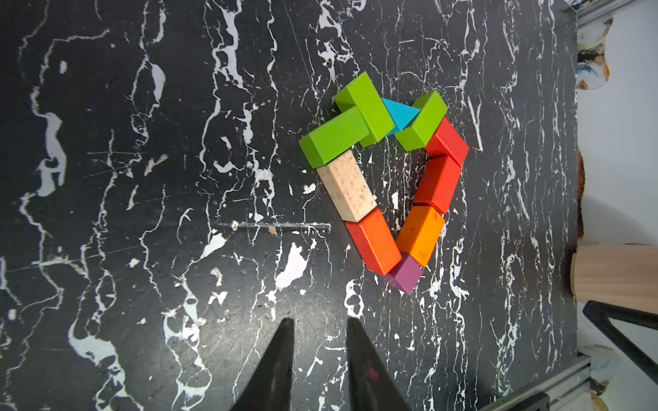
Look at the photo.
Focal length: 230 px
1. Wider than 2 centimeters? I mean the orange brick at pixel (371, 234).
yep
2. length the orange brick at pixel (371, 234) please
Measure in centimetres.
5.9
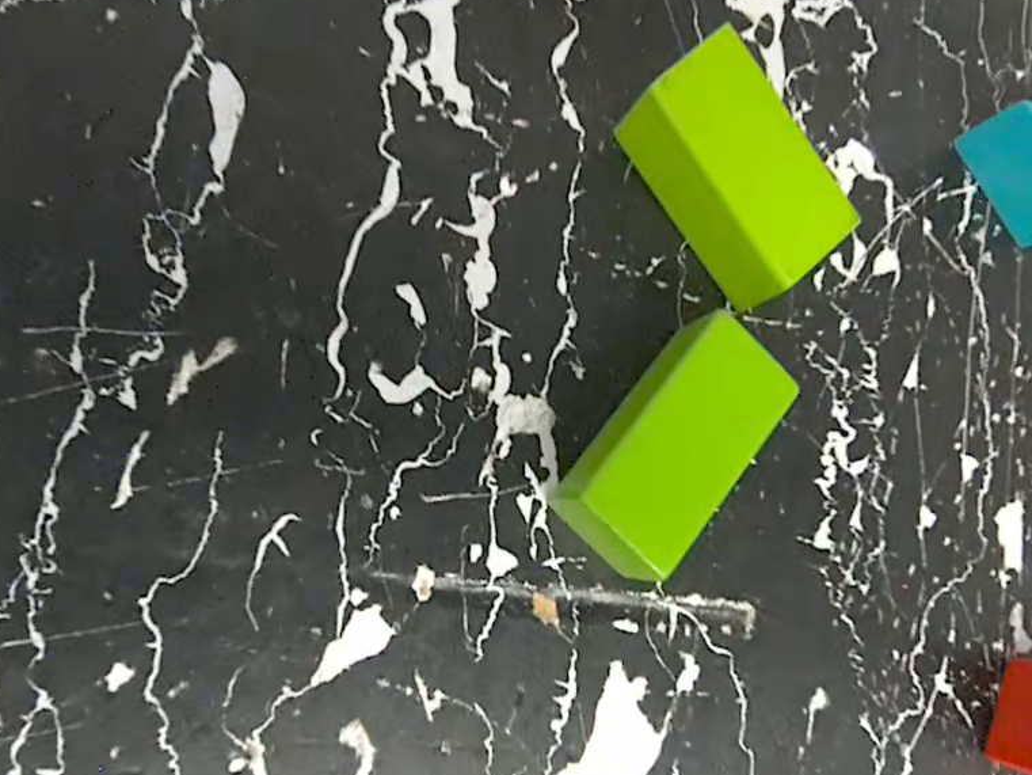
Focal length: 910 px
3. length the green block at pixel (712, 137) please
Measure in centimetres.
5.9
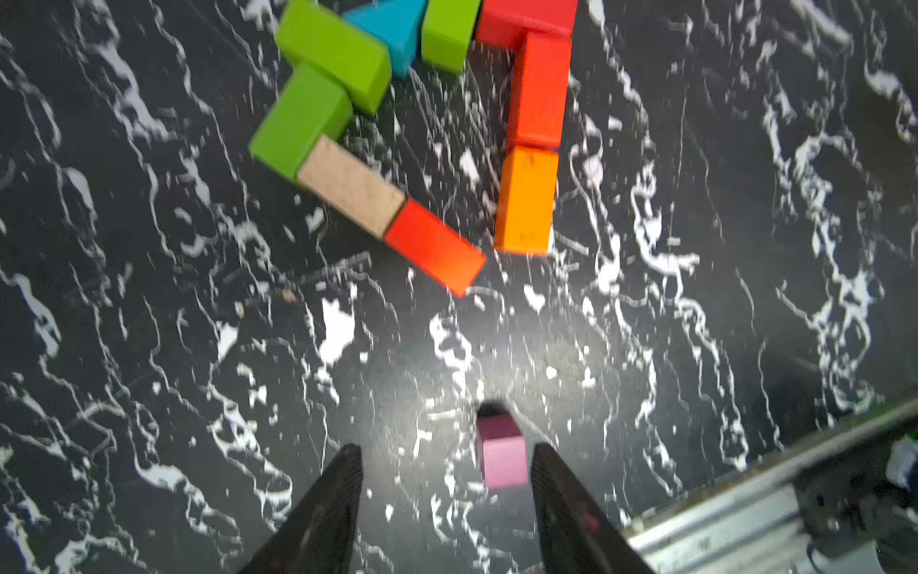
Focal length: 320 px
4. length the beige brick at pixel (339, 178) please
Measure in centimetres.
5.9
